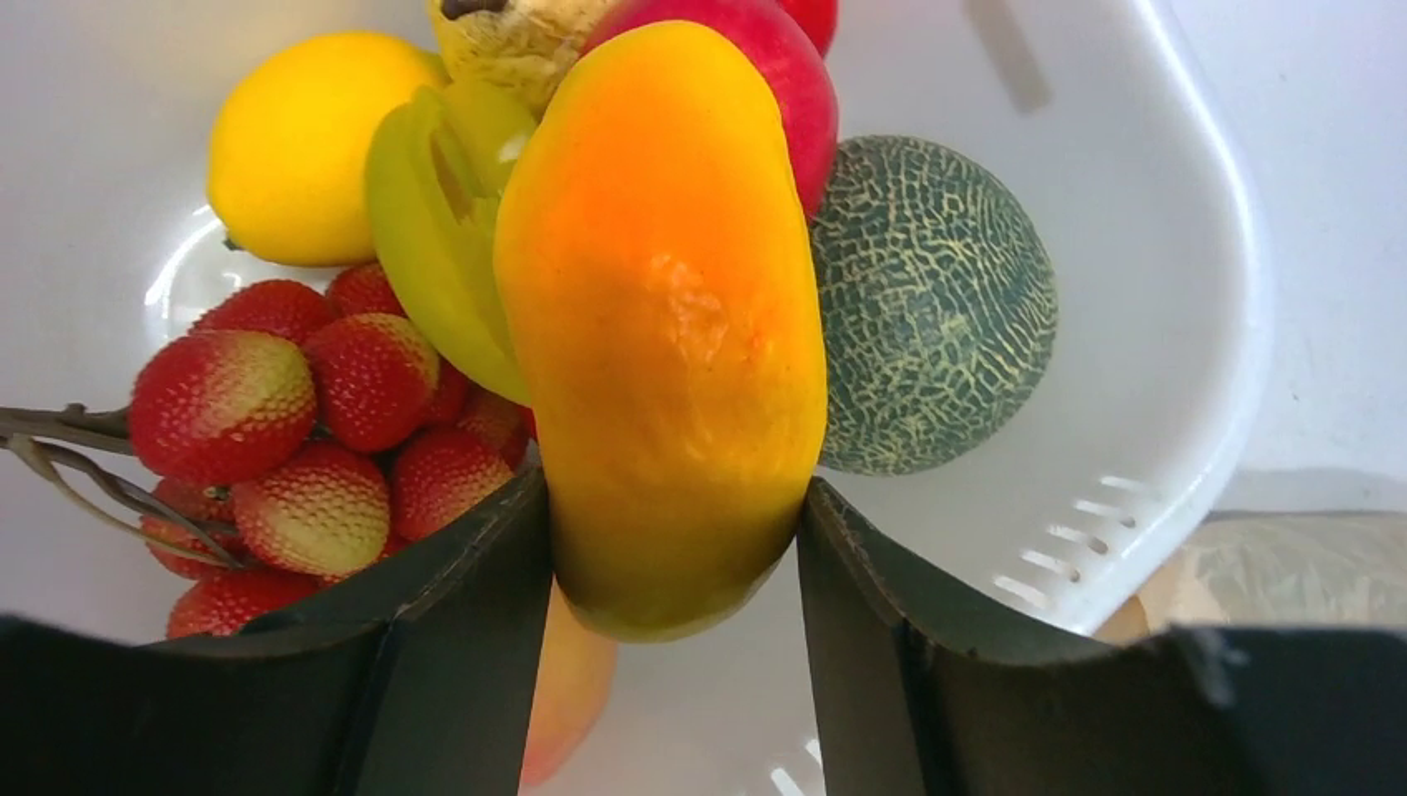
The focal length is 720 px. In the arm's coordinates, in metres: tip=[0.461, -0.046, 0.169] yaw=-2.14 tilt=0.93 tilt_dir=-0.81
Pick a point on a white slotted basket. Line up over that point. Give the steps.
White slotted basket: pixel (1203, 330)
Spot straight below the gripper: (674, 488)
Error right in the picture: about 0.169 m
Error up in the picture: about 0.043 m
Picture right, in the arm's axes = (cos(yaw), sin(yaw)) = (cos(-2.14), sin(-2.14)) = (-0.539, -0.842)
Picture up, in the arm's axes = (-sin(yaw), cos(yaw)) = (0.842, -0.539)
Move = error right * picture right + error up * picture up = 0.169 * (-0.539, -0.842) + 0.043 * (0.842, -0.539) = (-0.055, -0.165) m
Target = tip + move = (0.461, -0.046) + (-0.055, -0.165) = (0.406, -0.211) m
Distance to move = sqrt((-0.055)^2 + (-0.165)^2) = 0.174 m
Lined up to begin with (within 0.02 m)? 0.174 >= 0.02, so no
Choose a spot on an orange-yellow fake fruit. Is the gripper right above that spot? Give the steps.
Orange-yellow fake fruit: pixel (666, 299)
Spot straight below the gripper: (674, 488)
Error right in the picture: about -0.015 m
Error up in the picture: about 0.032 m
Picture right, in the arm's axes = (cos(yaw), sin(yaw)) = (cos(-2.14), sin(-2.14)) = (-0.539, -0.842)
Picture up, in the arm's axes = (-sin(yaw), cos(yaw)) = (0.842, -0.539)
Move = error right * picture right + error up * picture up = -0.015 * (-0.539, -0.842) + 0.032 * (0.842, -0.539) = (0.035, -0.005) m
Target = tip + move = (0.461, -0.046) + (0.035, -0.005) = (0.496, -0.051) m
Distance to move = sqrt(0.035^2 + (-0.005)^2) = 0.035 m
Lined up (within 0.02 m)? 0.035 >= 0.02, so no
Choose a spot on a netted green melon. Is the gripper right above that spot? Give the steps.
Netted green melon: pixel (939, 307)
Spot straight below the gripper: (674, 488)
Error right in the picture: about 0.084 m
Error up in the picture: about 0.047 m
Picture right, in the arm's axes = (cos(yaw), sin(yaw)) = (cos(-2.14), sin(-2.14)) = (-0.539, -0.842)
Picture up, in the arm's axes = (-sin(yaw), cos(yaw)) = (0.842, -0.539)
Move = error right * picture right + error up * picture up = 0.084 * (-0.539, -0.842) + 0.047 * (0.842, -0.539) = (-0.006, -0.096) m
Target = tip + move = (0.461, -0.046) + (-0.006, -0.096) = (0.455, -0.142) m
Distance to move = sqrt((-0.006)^2 + (-0.096)^2) = 0.096 m
Lined up (within 0.02 m)? 0.096 >= 0.02, so no
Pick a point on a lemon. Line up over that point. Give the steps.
Lemon: pixel (307, 151)
Spot straight below the gripper: (674, 488)
Error right in the picture: about -0.089 m
Error up in the picture: about 0.090 m
Picture right, in the arm's axes = (cos(yaw), sin(yaw)) = (cos(-2.14), sin(-2.14)) = (-0.539, -0.842)
Picture up, in the arm's axes = (-sin(yaw), cos(yaw)) = (0.842, -0.539)
Move = error right * picture right + error up * picture up = -0.089 * (-0.539, -0.842) + 0.090 * (0.842, -0.539) = (0.124, 0.026) m
Target = tip + move = (0.461, -0.046) + (0.124, 0.026) = (0.585, -0.020) m
Distance to move = sqrt(0.124^2 + 0.026^2) = 0.127 m
Lined up to begin with (within 0.02 m)? 0.127 >= 0.02, so no
